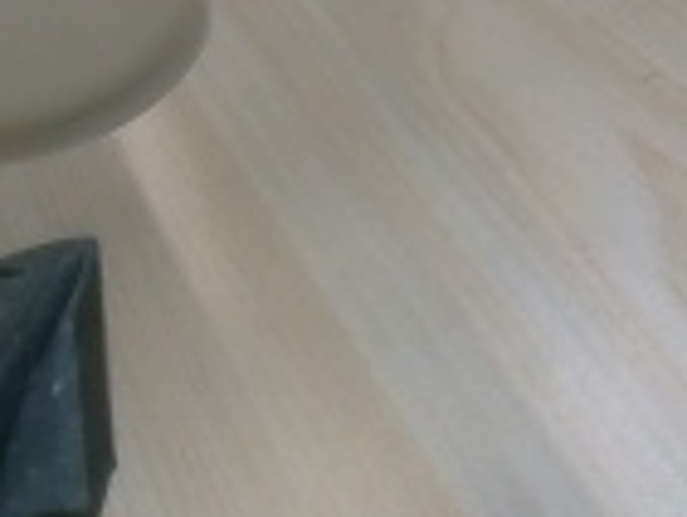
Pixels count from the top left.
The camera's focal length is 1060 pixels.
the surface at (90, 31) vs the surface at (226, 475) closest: the surface at (90, 31)
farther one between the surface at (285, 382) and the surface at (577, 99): the surface at (577, 99)
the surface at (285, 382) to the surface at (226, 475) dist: 2.0 cm
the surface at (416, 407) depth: 17.9 cm
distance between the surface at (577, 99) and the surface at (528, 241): 4.0 cm
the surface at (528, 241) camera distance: 19.8 cm
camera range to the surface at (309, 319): 19.8 cm
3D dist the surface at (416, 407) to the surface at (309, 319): 3.0 cm
